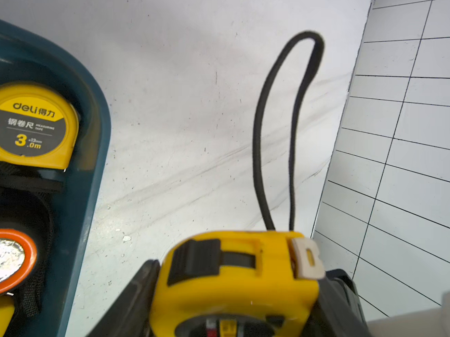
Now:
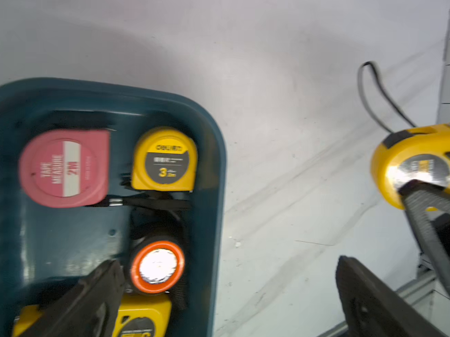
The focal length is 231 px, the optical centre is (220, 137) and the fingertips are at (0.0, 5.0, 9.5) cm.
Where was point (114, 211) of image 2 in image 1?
out of view
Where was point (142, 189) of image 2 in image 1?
out of view
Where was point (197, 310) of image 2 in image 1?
[48, 316]
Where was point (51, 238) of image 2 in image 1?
out of view
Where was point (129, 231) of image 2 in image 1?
out of view
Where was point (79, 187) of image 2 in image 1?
out of view
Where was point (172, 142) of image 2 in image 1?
[41, 103]
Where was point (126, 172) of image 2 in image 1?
out of view
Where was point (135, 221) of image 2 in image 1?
out of view
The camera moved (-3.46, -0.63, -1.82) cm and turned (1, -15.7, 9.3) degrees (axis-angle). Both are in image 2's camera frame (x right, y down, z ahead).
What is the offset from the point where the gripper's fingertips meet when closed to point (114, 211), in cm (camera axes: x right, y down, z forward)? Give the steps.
In image 1: out of view, so can't triangulate
Depth ≈ 21.3 cm
Right of the camera ≈ -9.8 cm
Down from the camera ≈ 6.5 cm
Offset = (right, down, depth) - fingertips = (-9.8, 6.5, 21.3) - (0.0, 5.0, 9.5) = (-9.8, 1.5, 11.8) cm
Between the fingers? no
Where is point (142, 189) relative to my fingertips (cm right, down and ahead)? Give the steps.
In image 1: out of view, so can't triangulate
Depth ≈ 21.6 cm
Right of the camera ≈ -7.3 cm
Down from the camera ≈ 4.6 cm
Offset = (right, down, depth) - fingertips = (-7.3, 4.6, 21.6) - (0.0, 5.0, 9.5) = (-7.3, -0.4, 12.1) cm
Between the fingers? no
